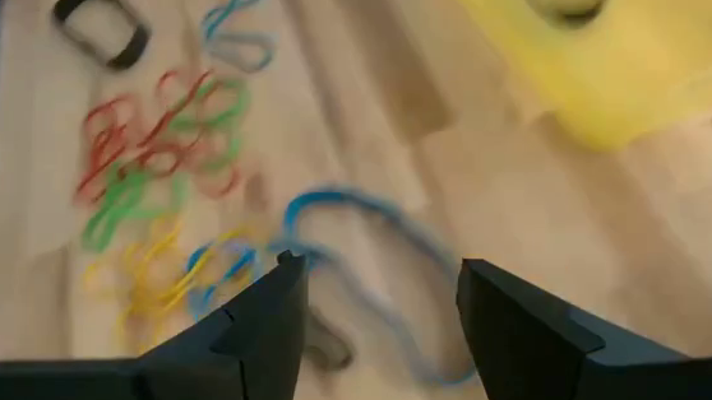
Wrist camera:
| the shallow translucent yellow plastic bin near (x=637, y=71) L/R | Right. |
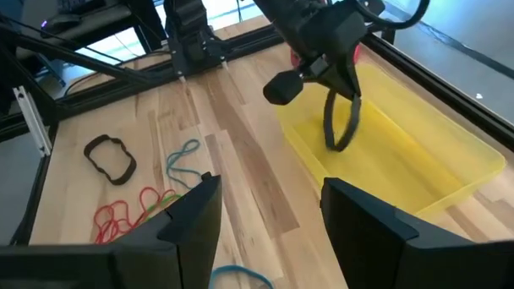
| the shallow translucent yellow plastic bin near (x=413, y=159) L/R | Right. |
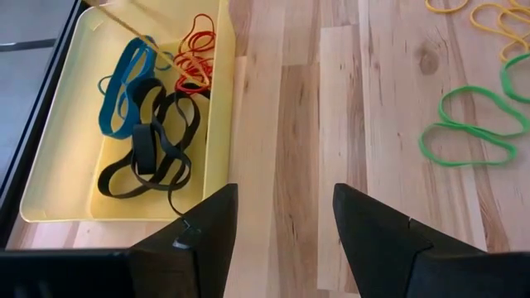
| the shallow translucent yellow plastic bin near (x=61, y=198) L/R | Left. |
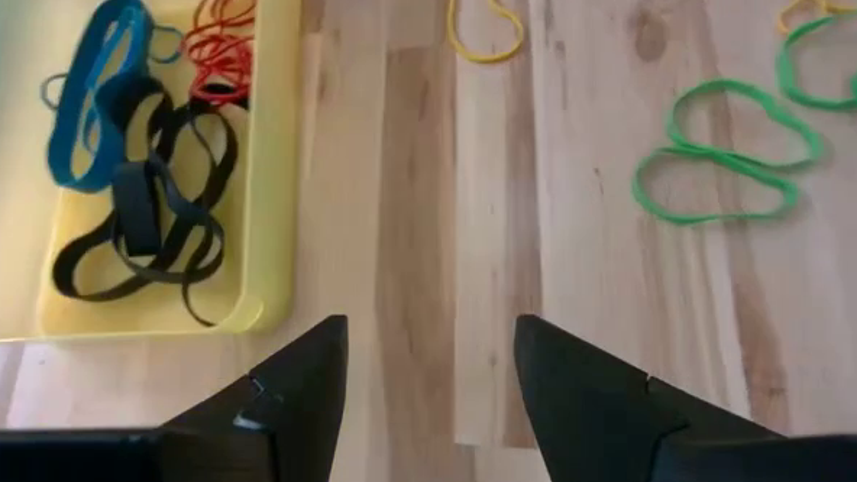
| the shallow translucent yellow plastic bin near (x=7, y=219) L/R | Left. |
